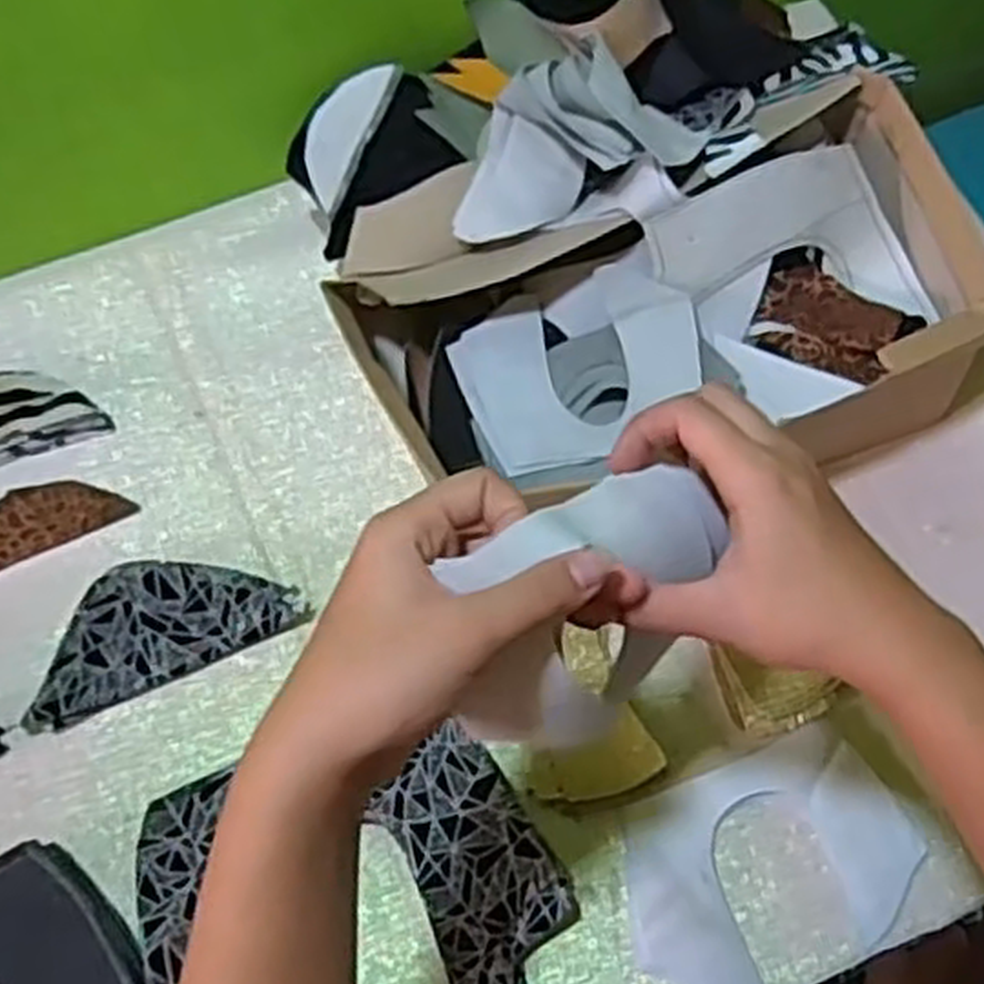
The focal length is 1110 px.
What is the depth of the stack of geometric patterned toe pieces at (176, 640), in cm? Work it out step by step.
Endpoints: (21, 720), (302, 598)
Actual size ≈ 17.0 cm
Size in pixels = sqrt((302 - 21)^2 + (720 - 598)^2) = 306 px
Distance = focal length * actual size / size in pixels = 1110 * 17.0 / 306 = 61.7 cm
